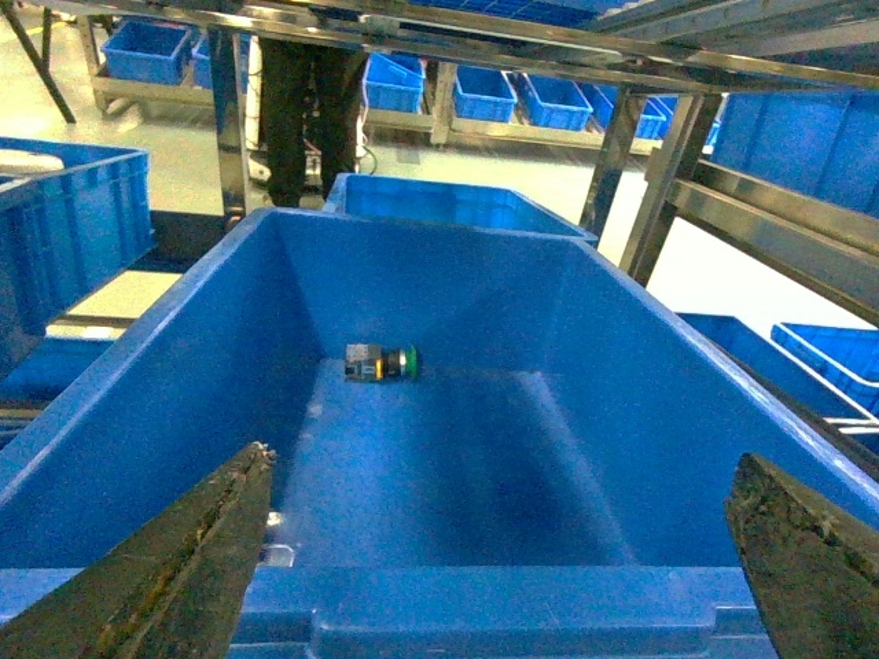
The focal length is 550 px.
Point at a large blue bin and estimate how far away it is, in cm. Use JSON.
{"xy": [361, 195], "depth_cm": 97.3}
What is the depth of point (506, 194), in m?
1.031
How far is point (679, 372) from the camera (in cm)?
37.8
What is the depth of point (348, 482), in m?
0.465
